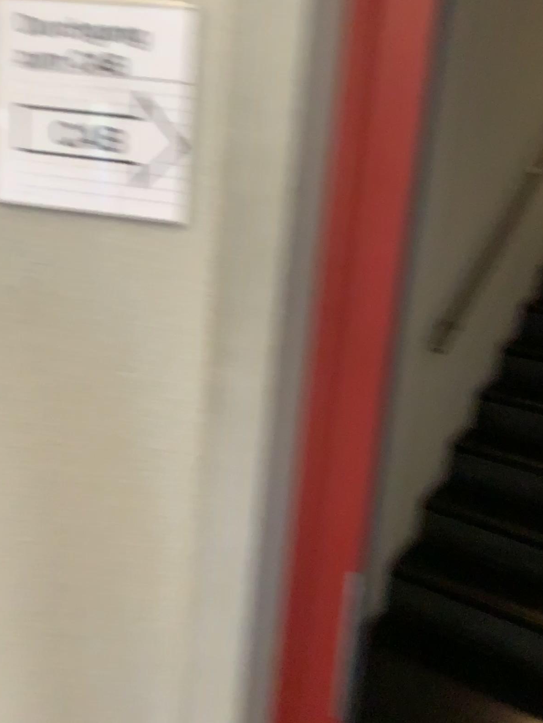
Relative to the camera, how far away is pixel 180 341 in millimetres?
780

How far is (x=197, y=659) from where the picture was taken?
2.86 ft

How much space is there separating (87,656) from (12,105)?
2.16 feet

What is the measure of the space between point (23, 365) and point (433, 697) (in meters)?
1.95

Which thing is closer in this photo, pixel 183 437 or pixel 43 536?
pixel 183 437

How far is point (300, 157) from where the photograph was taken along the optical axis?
2.37 ft

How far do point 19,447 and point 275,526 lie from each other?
1.04ft

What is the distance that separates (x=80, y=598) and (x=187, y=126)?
0.57 m

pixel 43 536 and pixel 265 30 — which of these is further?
pixel 43 536

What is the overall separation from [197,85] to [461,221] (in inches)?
74.1

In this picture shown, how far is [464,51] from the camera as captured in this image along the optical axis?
85.9 inches

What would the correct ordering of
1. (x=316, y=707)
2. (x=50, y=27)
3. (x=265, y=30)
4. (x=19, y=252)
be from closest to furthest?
(x=265, y=30)
(x=50, y=27)
(x=19, y=252)
(x=316, y=707)

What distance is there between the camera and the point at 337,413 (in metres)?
0.86

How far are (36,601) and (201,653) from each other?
0.72ft

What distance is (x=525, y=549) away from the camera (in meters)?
2.69

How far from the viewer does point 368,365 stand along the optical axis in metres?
0.85

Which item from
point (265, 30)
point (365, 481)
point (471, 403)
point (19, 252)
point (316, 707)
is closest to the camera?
point (265, 30)

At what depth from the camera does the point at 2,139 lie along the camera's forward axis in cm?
76

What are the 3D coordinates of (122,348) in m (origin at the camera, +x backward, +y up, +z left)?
(-0.80, 0.01, 0.16)

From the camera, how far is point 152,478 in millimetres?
837

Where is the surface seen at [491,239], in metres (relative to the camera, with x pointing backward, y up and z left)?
(-2.75, 0.47, -0.84)

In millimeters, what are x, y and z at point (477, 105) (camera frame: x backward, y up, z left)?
(-2365, 844, -681)

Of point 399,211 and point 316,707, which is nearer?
point 399,211
